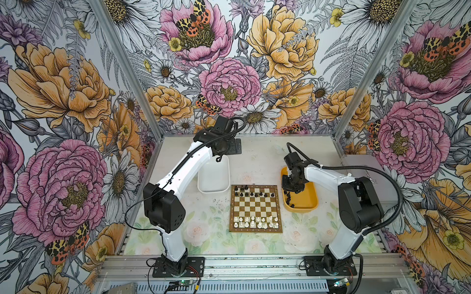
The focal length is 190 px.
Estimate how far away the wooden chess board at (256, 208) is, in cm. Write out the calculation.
Physical size: about 23.5 cm
Endpoints: (256, 185), (256, 232)
Size in pixels = 232 - 185 = 47 px
Depth = focal length * physical size / size in pixels = 190 * 23.5 / 47 = 95.0 cm
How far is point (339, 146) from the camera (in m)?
1.255
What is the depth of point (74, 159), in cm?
63.8
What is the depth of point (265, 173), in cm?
105.1
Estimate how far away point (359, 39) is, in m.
0.852
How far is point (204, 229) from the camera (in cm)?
85.0
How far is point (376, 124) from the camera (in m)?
0.933
